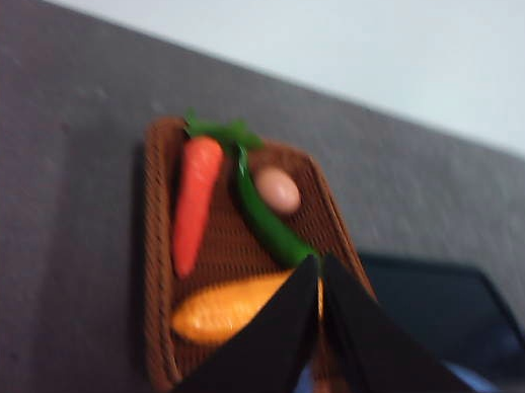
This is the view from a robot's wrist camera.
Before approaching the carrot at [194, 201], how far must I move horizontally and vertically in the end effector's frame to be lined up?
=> left: 11.6 cm, down: 11.4 cm
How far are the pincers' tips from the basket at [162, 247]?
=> 25.3 cm
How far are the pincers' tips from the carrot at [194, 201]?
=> 31.8 cm
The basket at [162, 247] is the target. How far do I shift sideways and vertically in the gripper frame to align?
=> left: 11.9 cm, down: 11.3 cm
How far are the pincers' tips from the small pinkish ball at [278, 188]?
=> 37.7 cm
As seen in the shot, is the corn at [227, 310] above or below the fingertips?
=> below
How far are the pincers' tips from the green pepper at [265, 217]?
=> 35.0 cm
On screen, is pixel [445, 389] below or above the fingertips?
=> below
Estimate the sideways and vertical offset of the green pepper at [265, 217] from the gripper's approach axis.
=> left: 5.8 cm, down: 15.1 cm
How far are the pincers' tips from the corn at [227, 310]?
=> 24.1 cm
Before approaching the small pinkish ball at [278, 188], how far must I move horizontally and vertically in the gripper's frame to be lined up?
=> left: 4.7 cm, down: 13.7 cm
